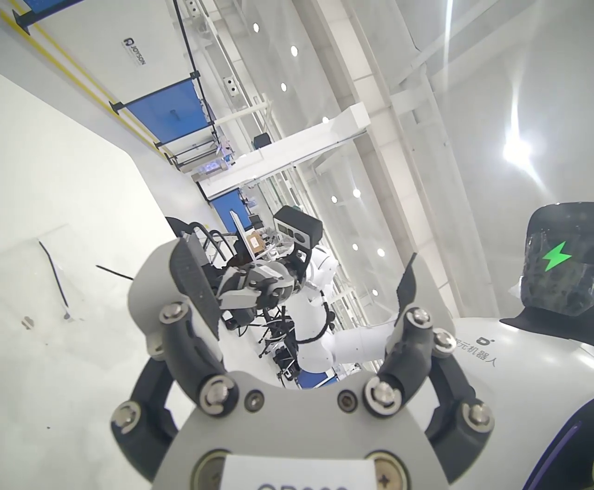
How far back from the lens is the surface at column 102, row 426 in meters? No need to be exact. Leave out the unit. -> 0.2
How far back from the lens is the surface at column 274, row 199 in meters? No need to be exact. Leave out the unit. -> 6.1
How far back from the lens is the surface at column 405, row 93 in meters? No need to be exact. Leave out the unit. -> 3.5
How far back from the lens is the surface at column 361, row 12 in meters? No need to be exact. Leave out the unit. -> 3.5
How far back from the lens is the surface at column 99, row 372 in meters? No need to be exact. Leave out the unit. -> 0.2
How far back from the lens is the surface at column 322, row 162 in meters? No need to be exact. Leave out the unit. -> 5.6
